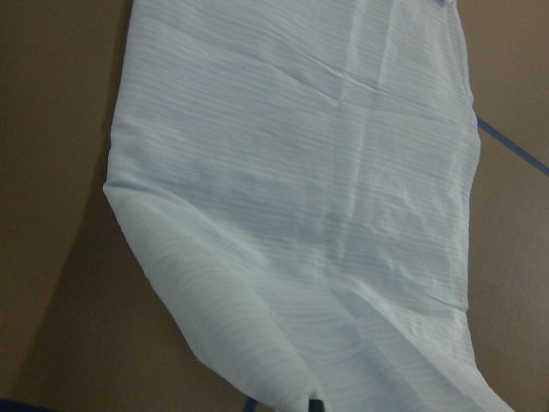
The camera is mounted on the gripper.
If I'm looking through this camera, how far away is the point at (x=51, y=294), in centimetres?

28.0 centimetres

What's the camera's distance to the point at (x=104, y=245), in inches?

11.5 inches

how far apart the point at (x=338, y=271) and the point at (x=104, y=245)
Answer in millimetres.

192 millimetres

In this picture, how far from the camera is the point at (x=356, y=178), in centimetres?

36.5 centimetres

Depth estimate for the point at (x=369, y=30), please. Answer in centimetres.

38.5 centimetres

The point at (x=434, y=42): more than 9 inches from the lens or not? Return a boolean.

true

